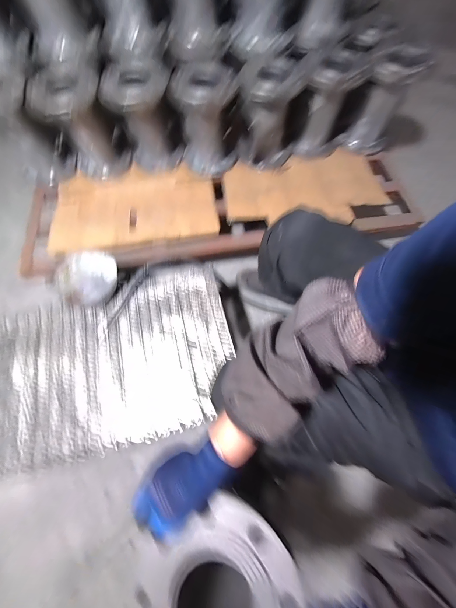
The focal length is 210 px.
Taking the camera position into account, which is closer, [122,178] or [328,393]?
[328,393]

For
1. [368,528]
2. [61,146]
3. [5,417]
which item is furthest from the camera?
[61,146]

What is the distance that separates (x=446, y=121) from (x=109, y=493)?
85.81 inches

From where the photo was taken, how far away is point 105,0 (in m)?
0.647

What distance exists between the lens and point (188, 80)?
669 mm

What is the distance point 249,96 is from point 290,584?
1.050m

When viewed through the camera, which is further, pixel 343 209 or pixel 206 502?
pixel 343 209

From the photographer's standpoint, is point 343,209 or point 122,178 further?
point 122,178

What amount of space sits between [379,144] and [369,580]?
1.269 metres

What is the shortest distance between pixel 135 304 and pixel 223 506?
0.480 metres

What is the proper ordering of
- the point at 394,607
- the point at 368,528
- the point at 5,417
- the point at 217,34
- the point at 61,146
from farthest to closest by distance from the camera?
the point at 61,146
the point at 217,34
the point at 368,528
the point at 5,417
the point at 394,607

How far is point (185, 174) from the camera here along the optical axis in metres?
0.862

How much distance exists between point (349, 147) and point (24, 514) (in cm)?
163.9

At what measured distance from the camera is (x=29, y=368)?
1.749 feet

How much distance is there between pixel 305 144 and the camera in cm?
89.4

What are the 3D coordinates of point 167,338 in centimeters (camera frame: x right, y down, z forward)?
(-16.2, 9.2, 56.2)

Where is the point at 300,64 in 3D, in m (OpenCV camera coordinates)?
(0.242, -0.801, 0.701)

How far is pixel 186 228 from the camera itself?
747 millimetres

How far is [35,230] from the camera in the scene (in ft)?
2.441

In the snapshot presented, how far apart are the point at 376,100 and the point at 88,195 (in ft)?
3.770

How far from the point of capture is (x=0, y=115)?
0.624 meters

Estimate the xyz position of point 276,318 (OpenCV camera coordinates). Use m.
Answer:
(0.180, 0.052, 0.773)

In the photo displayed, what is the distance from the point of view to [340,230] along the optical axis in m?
0.361
